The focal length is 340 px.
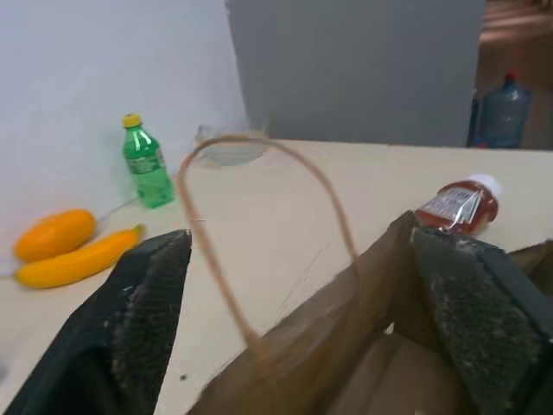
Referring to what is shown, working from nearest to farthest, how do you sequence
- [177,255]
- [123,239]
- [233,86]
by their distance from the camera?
[177,255] → [123,239] → [233,86]

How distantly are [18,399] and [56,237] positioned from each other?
1.712ft

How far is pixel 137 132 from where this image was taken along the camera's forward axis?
557mm

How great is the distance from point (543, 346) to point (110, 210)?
2.143 ft

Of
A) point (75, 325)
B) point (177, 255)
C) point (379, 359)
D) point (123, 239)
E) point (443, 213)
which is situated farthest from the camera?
point (123, 239)

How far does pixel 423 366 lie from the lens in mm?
266

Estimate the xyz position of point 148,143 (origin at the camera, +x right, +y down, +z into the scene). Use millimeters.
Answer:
(-208, -110, 563)

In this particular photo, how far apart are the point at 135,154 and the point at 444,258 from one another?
0.556 m

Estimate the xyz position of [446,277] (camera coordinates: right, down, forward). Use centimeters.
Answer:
(4.2, 1.7, 8.3)

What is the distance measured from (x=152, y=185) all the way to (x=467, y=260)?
22.63 inches

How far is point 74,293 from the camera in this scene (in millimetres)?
434

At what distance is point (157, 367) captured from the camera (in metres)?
0.073

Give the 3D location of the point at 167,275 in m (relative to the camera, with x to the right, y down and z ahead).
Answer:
(-0.025, 0.015, 0.079)

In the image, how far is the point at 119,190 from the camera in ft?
2.048

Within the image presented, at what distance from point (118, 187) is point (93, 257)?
7.93 inches

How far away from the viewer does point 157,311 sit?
7.3 centimetres

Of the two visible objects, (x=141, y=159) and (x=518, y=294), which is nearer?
(x=518, y=294)

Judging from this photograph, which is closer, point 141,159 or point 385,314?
point 385,314

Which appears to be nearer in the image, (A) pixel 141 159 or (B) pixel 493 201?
(B) pixel 493 201

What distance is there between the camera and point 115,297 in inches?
2.54

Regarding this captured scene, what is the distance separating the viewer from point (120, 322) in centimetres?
6.0

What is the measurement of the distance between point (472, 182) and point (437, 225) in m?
0.084

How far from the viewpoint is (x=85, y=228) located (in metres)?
0.526
